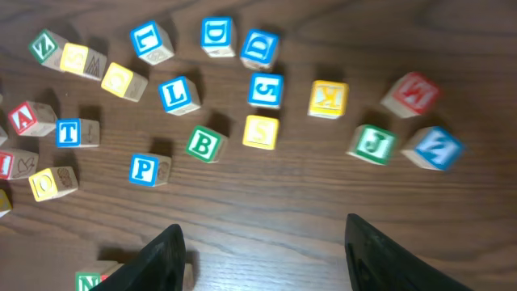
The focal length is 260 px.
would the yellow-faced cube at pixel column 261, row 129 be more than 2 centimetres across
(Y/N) Y.
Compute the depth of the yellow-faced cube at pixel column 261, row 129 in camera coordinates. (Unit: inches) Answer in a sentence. The camera sees the yellow-faced cube at pixel column 261, row 129 at a depth of 10.0 inches.
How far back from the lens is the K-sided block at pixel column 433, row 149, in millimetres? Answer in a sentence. The camera is separated from the K-sided block at pixel column 433, row 149 by 232 millimetres.
